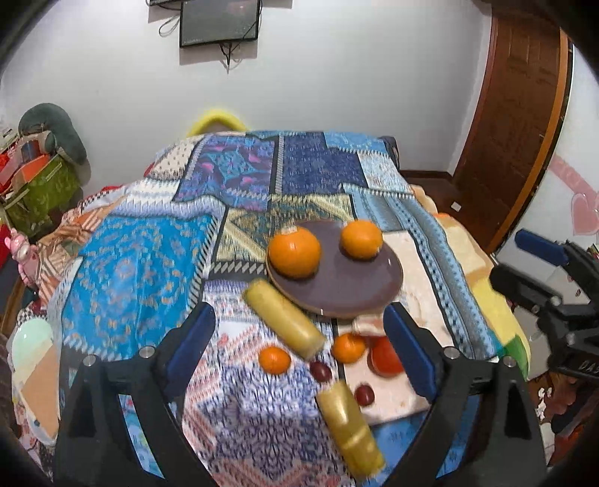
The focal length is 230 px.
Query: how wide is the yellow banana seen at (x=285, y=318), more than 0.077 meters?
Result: no
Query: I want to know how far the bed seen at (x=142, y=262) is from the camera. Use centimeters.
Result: approximately 25.8 centimeters
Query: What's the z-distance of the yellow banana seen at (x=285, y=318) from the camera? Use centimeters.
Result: approximately 23.3 centimeters
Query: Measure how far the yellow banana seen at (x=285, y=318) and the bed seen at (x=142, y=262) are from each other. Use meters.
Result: approximately 0.206 meters
